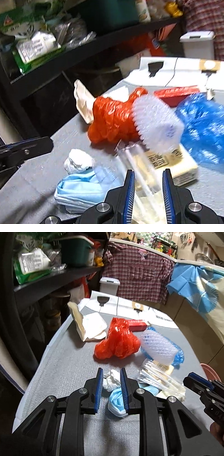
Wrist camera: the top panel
What's the range from the camera to the blue plastic cover @ column 214, row 132?
about 18.1 cm

What's the range from the camera to the cream pack @ column 181, row 166?
about 16.3 cm

What's the range from the camera to the spot at pixel column 180, row 80?
about 40.8 cm

